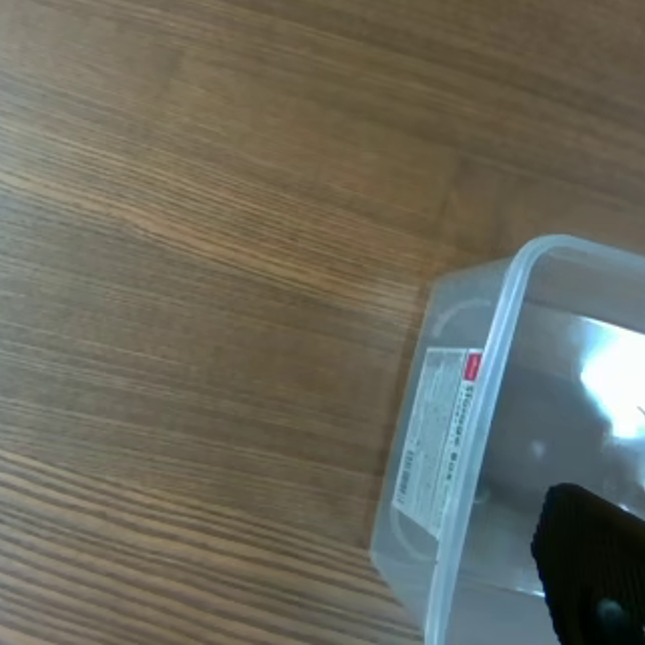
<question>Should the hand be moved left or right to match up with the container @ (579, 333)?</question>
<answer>I'm going with right.</answer>
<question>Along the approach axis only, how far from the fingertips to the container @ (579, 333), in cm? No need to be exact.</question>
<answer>That'd be 25 cm.</answer>
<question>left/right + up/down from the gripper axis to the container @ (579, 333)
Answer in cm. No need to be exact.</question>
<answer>It's 19 cm right and 11 cm down.</answer>
